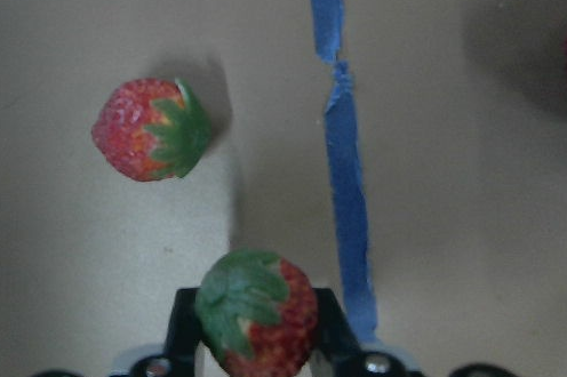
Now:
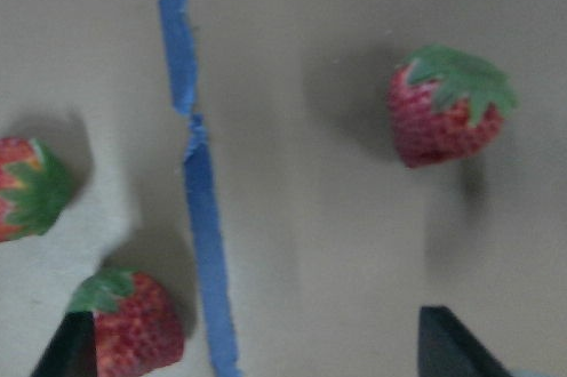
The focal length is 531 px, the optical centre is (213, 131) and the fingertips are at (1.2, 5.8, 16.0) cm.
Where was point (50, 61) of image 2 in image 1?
[192, 4]
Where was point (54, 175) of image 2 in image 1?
[197, 116]
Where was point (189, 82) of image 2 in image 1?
[335, 28]
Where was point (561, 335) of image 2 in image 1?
out of view
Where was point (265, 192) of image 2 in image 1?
[415, 149]
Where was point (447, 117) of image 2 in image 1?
out of view
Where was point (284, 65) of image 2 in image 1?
[441, 10]
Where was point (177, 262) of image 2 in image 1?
[314, 220]
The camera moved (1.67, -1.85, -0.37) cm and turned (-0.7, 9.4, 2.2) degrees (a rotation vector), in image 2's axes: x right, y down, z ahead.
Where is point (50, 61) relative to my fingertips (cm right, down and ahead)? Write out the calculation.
Same point in image 1: (192, 4)
Lens distortion: small
With the camera's turn undone = (192, 4) rotated by (0.7, -9.4, -2.2) degrees = (98, -3)
Shift in y = -3 - 61 = -64 px
Pixels from centre = -3 - 131 = -134 px
Depth = (focal length * move down - pixels from centre * move ahead) / shift = (531 * (-1.85) - (-134) * (-0.37)) / (-64) = (-982.35 - 49.58) / (-64) = -1031.93 / (-64) = 16.1 cm
Right of the camera = (x - centre x) * depth / focal length = (50 - 213) * 16.1 / 531 = -4.9 cm
Down from the camera = (y - centre y) * depth / focal length = (61 - 131) * 16.1 / 531 = -2.1 cm
Offset = (right, down, depth) - fingertips = (-4.9, -2.1, 16.1) - (1.2, 5.8, 16.0) = (-6.1, -7.9, 0.1) cm
Is that point where the fingertips would close? no
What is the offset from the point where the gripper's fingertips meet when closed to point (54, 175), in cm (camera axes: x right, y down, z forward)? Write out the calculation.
Same point in image 1: (197, 116)
Lens distortion: small
With the camera's turn undone = (197, 116) rotated by (0.7, -9.4, -2.2) degrees = (108, 111)
Shift in y = 111 - 175 = -64 px
Pixels from centre = 111 - 131 = -20 px
Depth = (focal length * move down - pixels from centre * move ahead) / shift = (531 * (-1.85) - (-20) * (-0.37)) / (-64) = (-982.35 - 7.4) / (-64) = -989.75 / (-64) = 15.5 cm
Right of the camera = (x - centre x) * depth / focal length = (54 - 213) * 15.5 / 531 = -4.6 cm
Down from the camera = (y - centre y) * depth / focal length = (175 - 131) * 15.5 / 531 = 1.3 cm
Offset = (right, down, depth) - fingertips = (-4.6, 1.3, 15.5) - (1.2, 5.8, 16.0) = (-5.8, -4.5, -0.5) cm
Is that point where the fingertips would close? no
